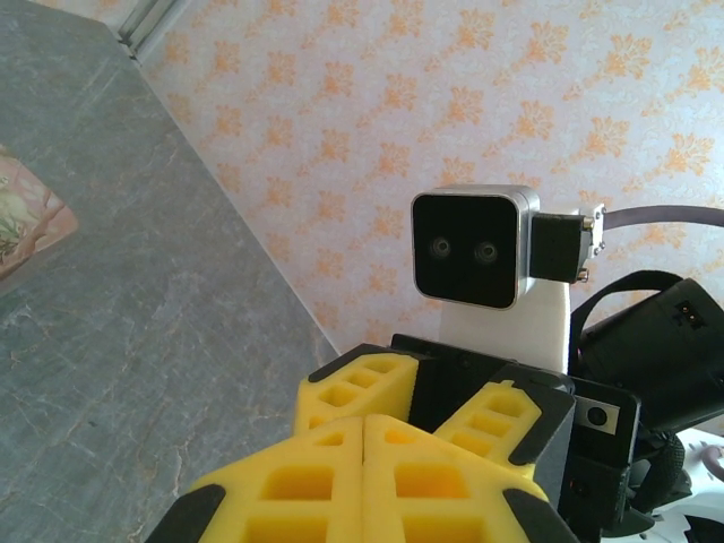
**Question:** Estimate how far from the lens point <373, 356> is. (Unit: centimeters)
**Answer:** 16 centimeters.

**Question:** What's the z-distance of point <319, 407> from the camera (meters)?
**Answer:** 0.12 meters.

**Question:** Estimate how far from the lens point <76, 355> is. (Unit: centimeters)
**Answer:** 37 centimeters.

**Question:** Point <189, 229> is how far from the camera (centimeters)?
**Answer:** 56 centimeters.

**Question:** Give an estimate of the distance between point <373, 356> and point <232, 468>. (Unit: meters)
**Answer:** 0.09 meters.

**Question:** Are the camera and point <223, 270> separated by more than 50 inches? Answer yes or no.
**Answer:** No.

